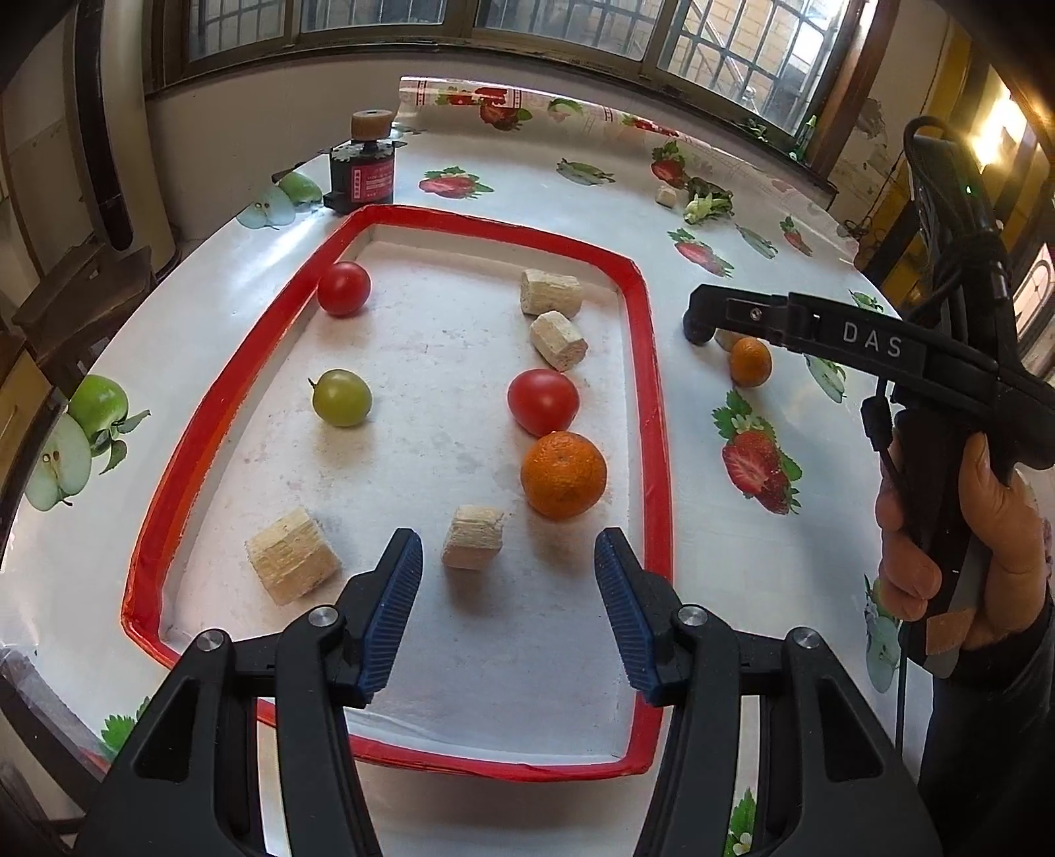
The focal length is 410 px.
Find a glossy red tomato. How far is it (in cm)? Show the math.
Pixel: (542, 400)
Edge pixels: (510, 411), (577, 390)
Size in the image = sqrt((577 - 510)^2 + (411 - 390)^2) = 70 px
Physical size ≈ 3.3 cm
Distance from the camera = focal length * physical size / size in the image = 410 * 3.3 / 70 = 19.3 cm
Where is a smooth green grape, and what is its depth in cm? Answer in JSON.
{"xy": [342, 397], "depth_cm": 17.1}
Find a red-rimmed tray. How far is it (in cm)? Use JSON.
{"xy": [649, 368], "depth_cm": 21.3}
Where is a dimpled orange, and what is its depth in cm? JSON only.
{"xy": [564, 473], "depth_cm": 15.8}
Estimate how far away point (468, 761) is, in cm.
10.0
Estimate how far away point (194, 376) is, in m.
0.182
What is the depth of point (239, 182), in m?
1.196
